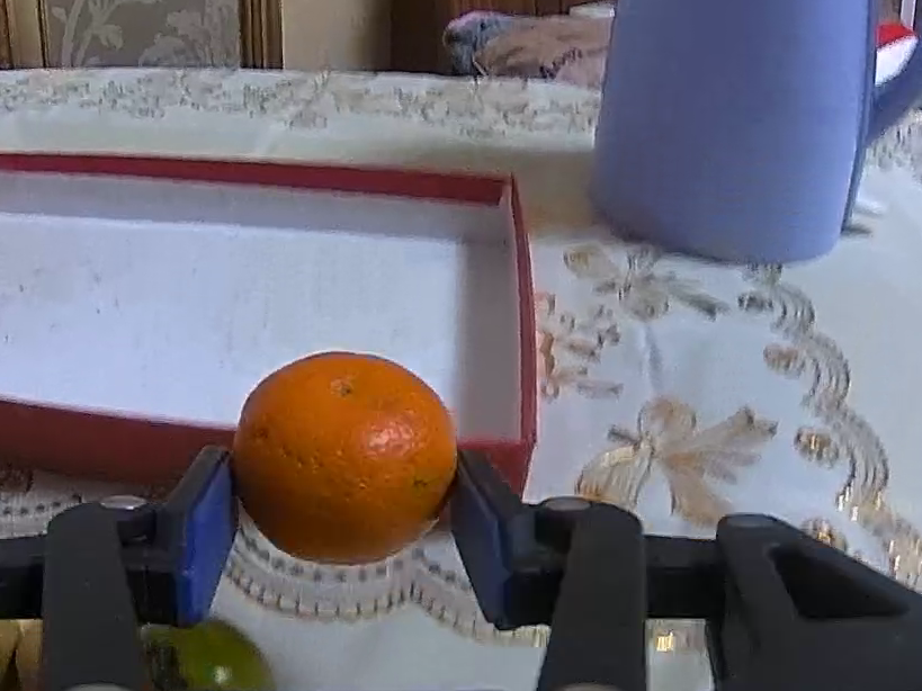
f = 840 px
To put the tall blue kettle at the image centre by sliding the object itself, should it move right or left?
Left.
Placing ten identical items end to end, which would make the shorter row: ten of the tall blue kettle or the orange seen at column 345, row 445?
The orange.
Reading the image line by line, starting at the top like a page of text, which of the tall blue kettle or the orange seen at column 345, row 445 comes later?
The orange.
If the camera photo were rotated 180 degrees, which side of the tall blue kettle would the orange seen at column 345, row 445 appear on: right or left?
Right.
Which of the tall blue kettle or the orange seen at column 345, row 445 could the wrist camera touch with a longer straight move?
The tall blue kettle.
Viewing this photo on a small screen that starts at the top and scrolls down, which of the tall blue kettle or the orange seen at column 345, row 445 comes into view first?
The tall blue kettle.
